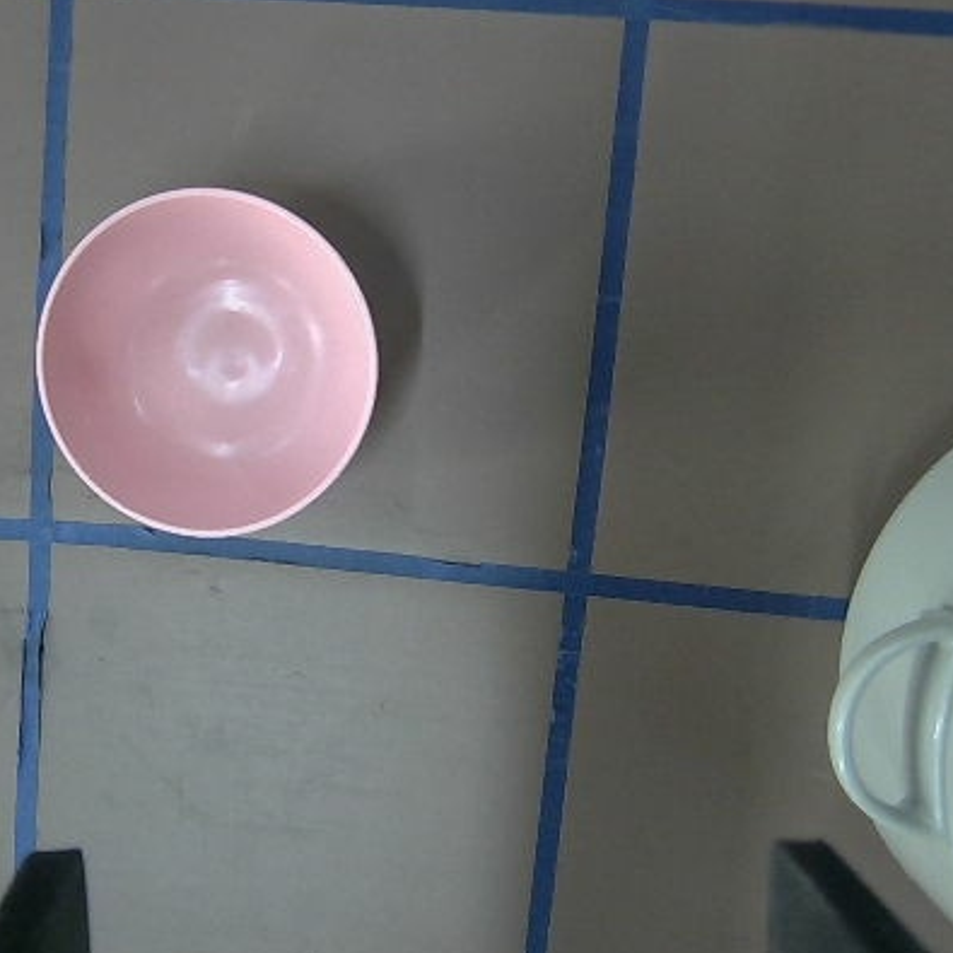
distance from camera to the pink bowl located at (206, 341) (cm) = 47.6
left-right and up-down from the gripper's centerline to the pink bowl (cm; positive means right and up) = (-6.6, +7.9)
